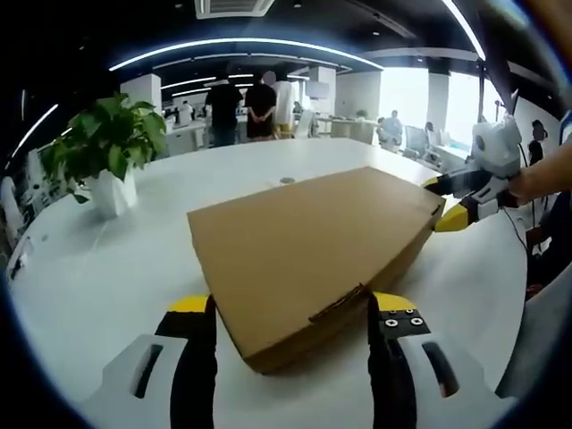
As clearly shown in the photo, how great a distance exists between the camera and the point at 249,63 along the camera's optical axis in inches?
170.28

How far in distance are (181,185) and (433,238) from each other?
62.5 cm

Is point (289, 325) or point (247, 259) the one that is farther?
point (247, 259)

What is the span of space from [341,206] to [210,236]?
12.2 centimetres

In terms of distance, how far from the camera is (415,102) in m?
3.53

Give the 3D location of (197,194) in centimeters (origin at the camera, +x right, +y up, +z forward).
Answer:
(-23.3, 4.6, 41.8)

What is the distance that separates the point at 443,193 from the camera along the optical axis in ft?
0.73

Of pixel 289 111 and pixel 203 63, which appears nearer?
pixel 289 111

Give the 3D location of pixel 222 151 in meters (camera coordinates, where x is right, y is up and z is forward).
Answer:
(-0.326, 0.287, 0.807)

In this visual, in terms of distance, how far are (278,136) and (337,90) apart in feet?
15.14

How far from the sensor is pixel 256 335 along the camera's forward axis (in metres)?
0.07

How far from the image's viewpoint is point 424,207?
176 mm

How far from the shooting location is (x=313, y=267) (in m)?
0.11

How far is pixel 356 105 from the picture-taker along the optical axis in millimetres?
5012

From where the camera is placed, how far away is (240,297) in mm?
94

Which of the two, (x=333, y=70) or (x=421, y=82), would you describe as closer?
(x=421, y=82)

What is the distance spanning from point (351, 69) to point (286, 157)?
6252 millimetres
